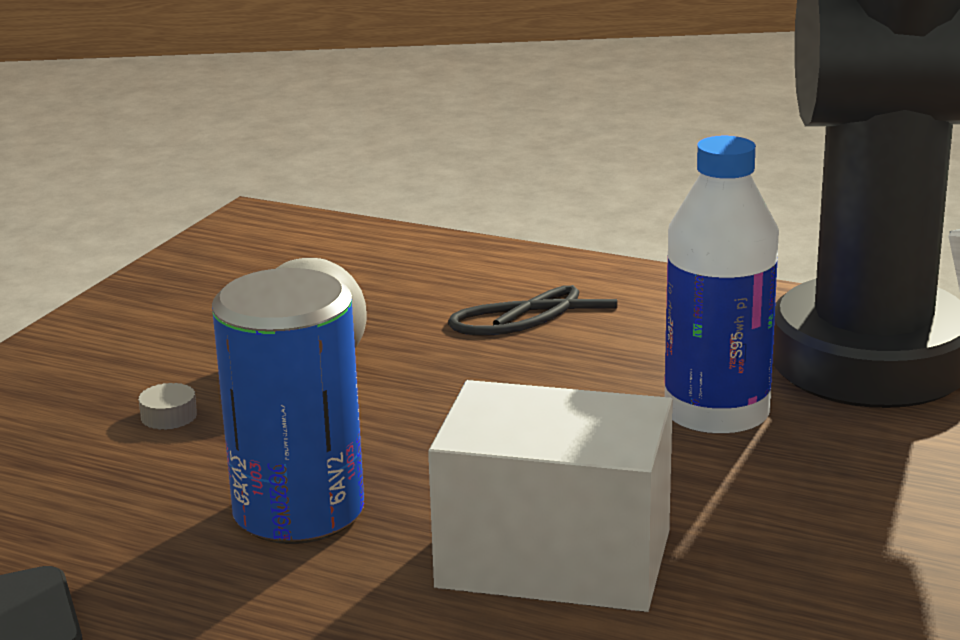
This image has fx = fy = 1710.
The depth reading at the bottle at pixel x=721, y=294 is 89.4 centimeters.
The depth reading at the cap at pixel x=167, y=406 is 94.5 centimeters.
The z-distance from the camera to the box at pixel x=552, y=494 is 76.3 centimeters.
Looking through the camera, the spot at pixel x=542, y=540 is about 77.5 centimeters away.
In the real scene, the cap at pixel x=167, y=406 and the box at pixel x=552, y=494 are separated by 27.5 centimeters, point to point.
